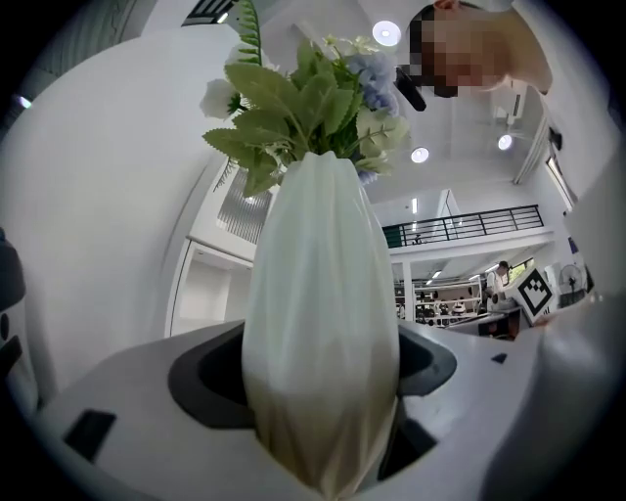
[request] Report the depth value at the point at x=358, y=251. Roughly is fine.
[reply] 0.08 m
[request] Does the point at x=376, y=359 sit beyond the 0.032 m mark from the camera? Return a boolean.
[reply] true
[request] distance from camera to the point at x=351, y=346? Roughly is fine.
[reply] 0.07 m
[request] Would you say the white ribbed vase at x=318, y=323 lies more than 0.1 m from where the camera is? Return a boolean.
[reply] false
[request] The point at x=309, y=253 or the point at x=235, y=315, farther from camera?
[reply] the point at x=235, y=315
